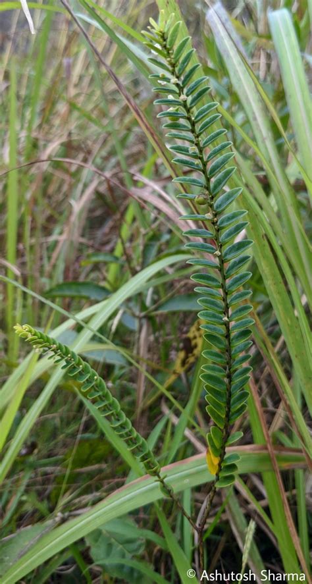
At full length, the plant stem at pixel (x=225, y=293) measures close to 21 cm.
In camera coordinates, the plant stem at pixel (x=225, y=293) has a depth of 33 cm.
